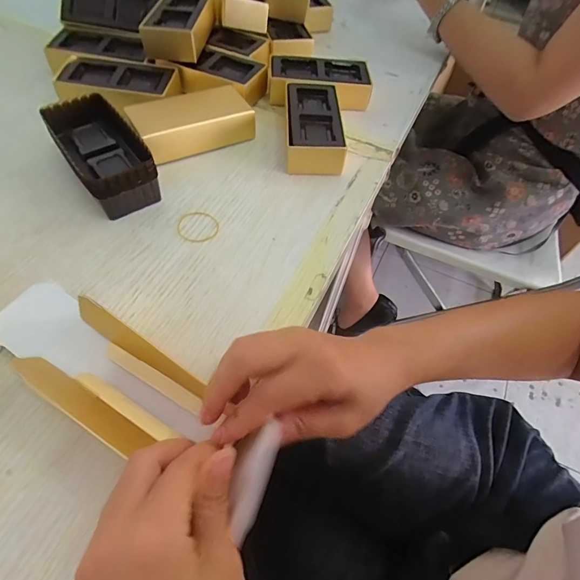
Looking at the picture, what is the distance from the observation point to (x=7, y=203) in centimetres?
32.9

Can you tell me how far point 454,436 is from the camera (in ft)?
1.227

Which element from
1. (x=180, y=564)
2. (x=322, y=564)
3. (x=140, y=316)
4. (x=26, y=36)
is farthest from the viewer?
(x=26, y=36)

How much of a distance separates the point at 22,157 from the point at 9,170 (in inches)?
0.79

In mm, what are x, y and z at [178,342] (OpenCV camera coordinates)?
(-78, 37, 265)

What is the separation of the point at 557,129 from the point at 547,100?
115 millimetres

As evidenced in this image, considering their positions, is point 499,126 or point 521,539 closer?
point 521,539

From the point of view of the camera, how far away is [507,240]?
70.9cm

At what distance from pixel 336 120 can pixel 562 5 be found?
40.7cm

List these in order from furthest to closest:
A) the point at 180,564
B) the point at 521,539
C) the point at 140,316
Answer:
1. the point at 521,539
2. the point at 140,316
3. the point at 180,564

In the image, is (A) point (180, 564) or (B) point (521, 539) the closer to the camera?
(A) point (180, 564)

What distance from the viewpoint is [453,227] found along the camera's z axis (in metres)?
0.685

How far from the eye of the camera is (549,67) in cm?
45.8

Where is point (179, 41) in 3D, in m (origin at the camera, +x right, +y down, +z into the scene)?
(-0.116, -0.260, 0.394)

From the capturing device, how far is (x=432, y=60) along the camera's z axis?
0.524 metres

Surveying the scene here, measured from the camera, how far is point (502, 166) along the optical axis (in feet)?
2.068

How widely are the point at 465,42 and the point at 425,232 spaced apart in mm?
333

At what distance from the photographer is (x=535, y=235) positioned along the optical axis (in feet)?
2.332

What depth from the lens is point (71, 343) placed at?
0.252m

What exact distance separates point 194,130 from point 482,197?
50.8 centimetres

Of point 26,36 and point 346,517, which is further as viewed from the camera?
point 26,36

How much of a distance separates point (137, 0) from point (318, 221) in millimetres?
365

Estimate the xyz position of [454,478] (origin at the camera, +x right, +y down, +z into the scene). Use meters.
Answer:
(0.151, 0.173, 0.346)
